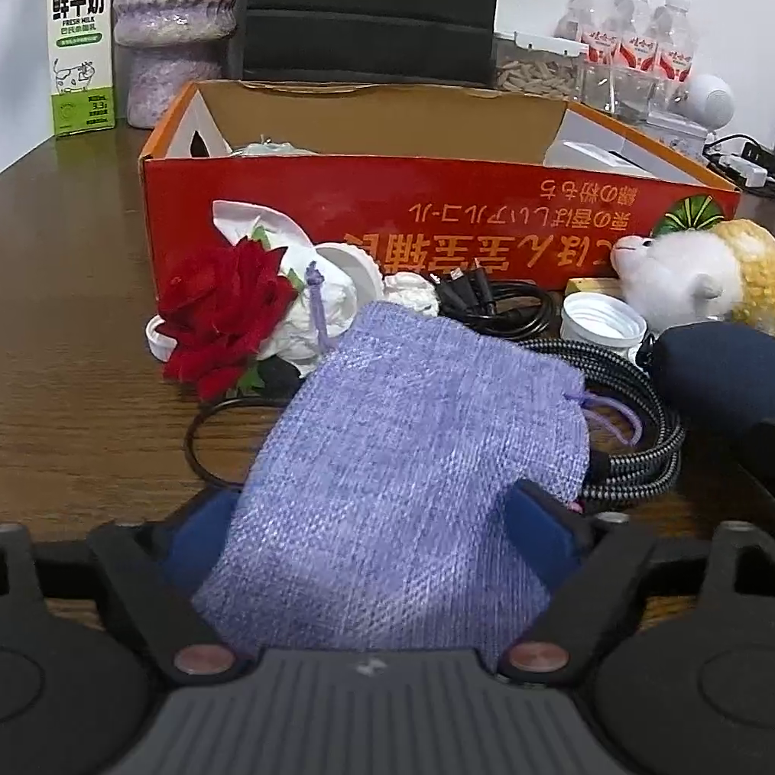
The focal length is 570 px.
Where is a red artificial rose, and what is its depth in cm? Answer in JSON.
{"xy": [222, 304], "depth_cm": 19.3}
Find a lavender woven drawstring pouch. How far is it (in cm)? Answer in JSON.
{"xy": [367, 532], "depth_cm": 14.2}
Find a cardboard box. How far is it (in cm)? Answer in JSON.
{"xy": [426, 176], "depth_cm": 24.6}
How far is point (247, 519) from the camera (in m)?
0.139
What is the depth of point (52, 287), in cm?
27.2
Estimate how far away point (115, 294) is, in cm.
27.0
